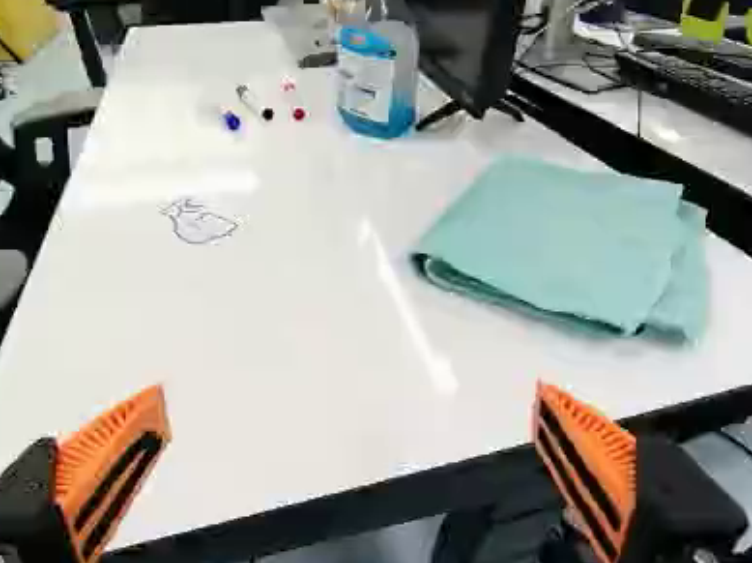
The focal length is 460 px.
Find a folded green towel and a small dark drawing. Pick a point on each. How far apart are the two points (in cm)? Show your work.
Folded green towel: pixel (561, 244), depth ≈ 37.5 cm
Small dark drawing: pixel (203, 225), depth ≈ 43.3 cm
Difference in the image plane ≈ 31.0 cm
Depth difference = 43.3 - 37.5 = 5.8 cm
Distance = √(difference in the image plane² + depth difference²) = √(31.0² + 5.8²) = 31.5 cm
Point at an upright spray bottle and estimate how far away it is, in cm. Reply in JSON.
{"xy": [377, 86], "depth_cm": 55.4}
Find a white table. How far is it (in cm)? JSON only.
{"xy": [271, 296], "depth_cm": 35.5}
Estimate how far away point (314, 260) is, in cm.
39.1
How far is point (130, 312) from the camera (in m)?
0.340
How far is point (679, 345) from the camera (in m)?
0.317
